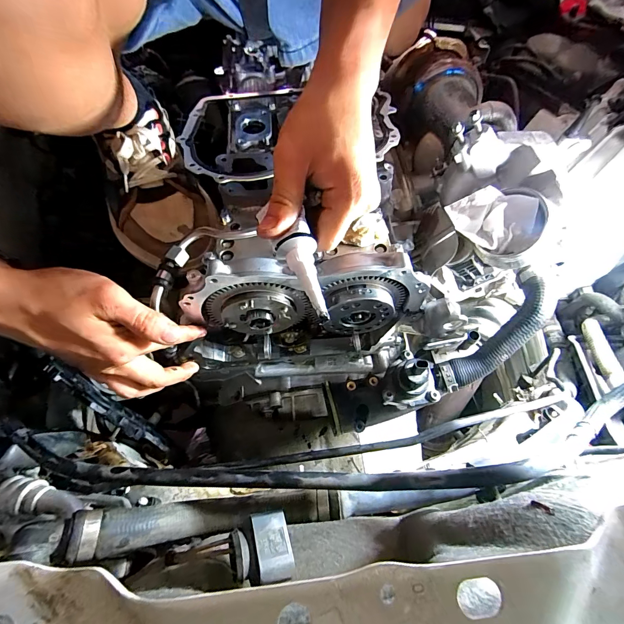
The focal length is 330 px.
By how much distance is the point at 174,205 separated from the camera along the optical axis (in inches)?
14.83

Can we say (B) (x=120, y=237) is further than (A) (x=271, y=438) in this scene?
No

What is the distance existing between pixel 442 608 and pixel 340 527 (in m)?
0.141

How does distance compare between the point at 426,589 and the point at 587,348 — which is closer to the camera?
the point at 426,589

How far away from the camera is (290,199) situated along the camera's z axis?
22.5cm

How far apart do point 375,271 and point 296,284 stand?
0.070m

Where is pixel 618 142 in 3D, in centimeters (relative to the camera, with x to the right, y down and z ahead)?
(39.8, -21.8, 41.6)

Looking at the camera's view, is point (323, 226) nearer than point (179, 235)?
Yes

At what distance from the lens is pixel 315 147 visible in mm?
218

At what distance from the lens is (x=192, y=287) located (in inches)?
11.29

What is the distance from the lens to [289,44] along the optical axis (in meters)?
0.412

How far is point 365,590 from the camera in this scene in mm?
100

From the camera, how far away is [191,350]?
0.394 metres

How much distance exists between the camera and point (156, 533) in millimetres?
222

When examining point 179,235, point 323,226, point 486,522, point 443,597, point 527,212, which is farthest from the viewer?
point 179,235

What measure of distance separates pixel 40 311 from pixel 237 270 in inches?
5.36

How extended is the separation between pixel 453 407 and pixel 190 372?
50.2 cm

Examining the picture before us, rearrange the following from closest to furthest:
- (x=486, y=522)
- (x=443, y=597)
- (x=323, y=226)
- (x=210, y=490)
1. (x=443, y=597)
2. (x=486, y=522)
3. (x=323, y=226)
4. (x=210, y=490)

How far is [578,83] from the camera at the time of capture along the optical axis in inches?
23.40

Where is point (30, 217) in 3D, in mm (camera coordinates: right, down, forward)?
(-400, -133, 496)

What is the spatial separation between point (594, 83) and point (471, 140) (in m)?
0.488

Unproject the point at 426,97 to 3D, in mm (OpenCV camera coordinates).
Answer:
(167, -310, 483)

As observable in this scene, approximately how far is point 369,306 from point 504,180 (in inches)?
8.42
